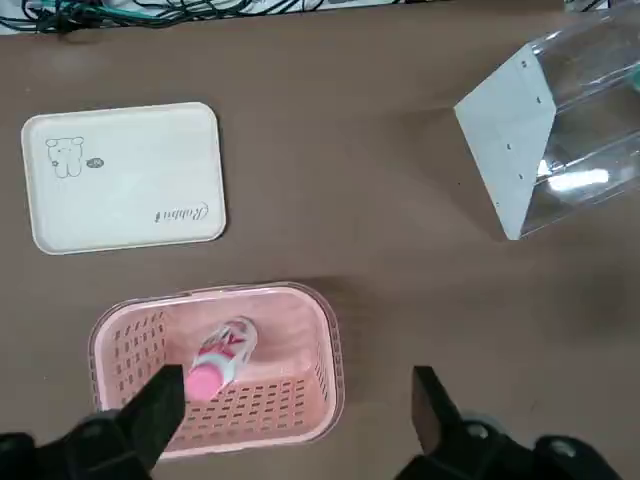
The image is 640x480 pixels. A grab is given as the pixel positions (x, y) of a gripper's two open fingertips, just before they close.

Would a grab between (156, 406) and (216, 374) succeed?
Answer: No

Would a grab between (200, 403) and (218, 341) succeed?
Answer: Yes

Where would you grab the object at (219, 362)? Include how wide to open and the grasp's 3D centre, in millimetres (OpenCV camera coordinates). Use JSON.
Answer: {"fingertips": [[193, 352], [235, 386]], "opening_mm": 64, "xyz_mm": [-126, 146, 457]}

